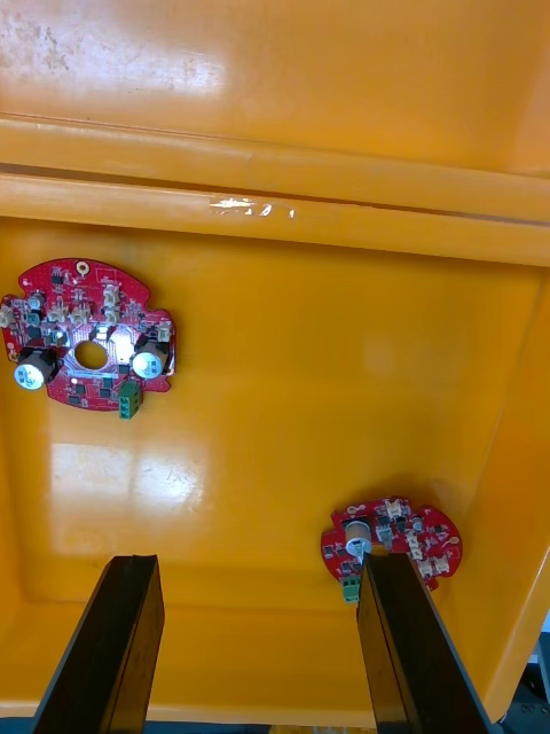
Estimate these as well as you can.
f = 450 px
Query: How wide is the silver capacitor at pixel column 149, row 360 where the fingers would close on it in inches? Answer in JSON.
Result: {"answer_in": 0.7}
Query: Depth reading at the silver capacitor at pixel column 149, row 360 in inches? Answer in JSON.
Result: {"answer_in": 8.9}
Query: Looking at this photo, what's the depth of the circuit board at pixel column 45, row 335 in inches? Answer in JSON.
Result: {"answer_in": 9.3}
